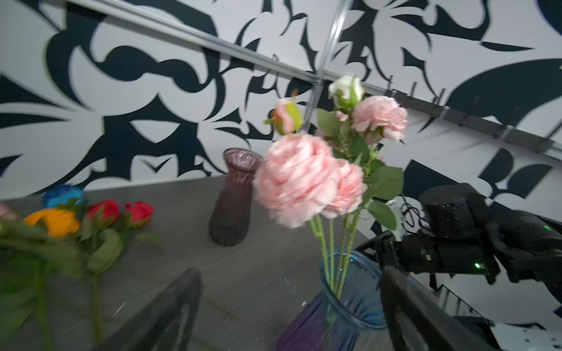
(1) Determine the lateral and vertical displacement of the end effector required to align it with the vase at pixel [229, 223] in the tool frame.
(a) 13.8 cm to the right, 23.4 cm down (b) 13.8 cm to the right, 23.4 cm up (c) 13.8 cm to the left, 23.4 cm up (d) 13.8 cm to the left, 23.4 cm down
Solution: (d) 13.8 cm to the left, 23.4 cm down
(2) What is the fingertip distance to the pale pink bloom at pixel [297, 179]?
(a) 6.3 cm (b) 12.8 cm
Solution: (a) 6.3 cm
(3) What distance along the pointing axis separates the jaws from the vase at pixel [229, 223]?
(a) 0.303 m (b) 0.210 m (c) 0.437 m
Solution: (a) 0.303 m
